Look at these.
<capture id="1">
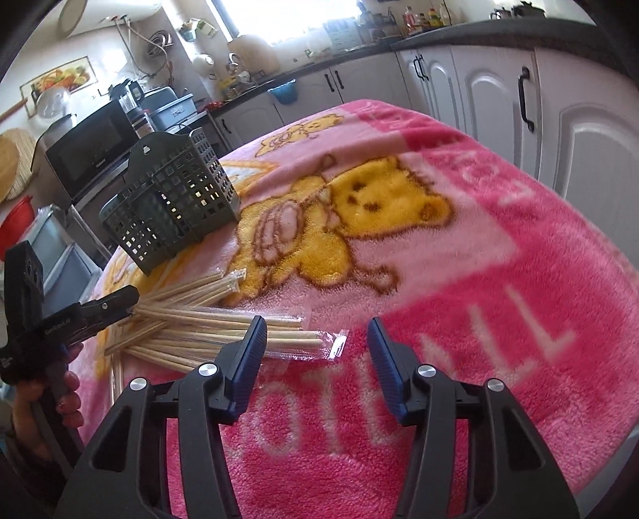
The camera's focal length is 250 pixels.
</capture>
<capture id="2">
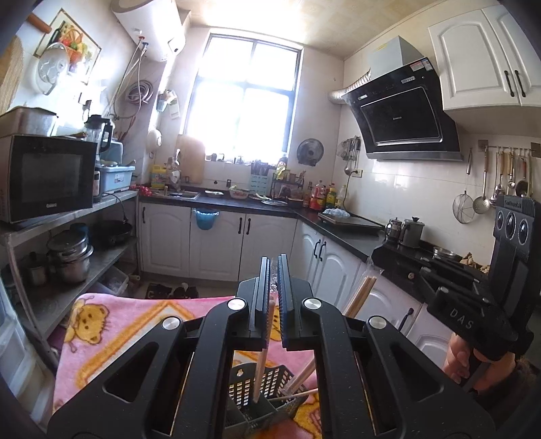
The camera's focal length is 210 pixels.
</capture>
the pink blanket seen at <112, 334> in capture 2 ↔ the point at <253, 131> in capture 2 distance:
212.4 centimetres
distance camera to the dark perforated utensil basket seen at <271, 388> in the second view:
28.3 centimetres
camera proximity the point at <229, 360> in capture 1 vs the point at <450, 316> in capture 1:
The point at <229, 360> in capture 1
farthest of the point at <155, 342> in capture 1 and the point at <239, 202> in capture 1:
The point at <239, 202> in capture 1
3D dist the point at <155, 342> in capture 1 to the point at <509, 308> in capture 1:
27.2 centimetres
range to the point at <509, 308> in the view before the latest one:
10.1 centimetres
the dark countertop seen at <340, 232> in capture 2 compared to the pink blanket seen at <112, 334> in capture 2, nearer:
The pink blanket
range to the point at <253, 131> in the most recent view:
209.2 centimetres
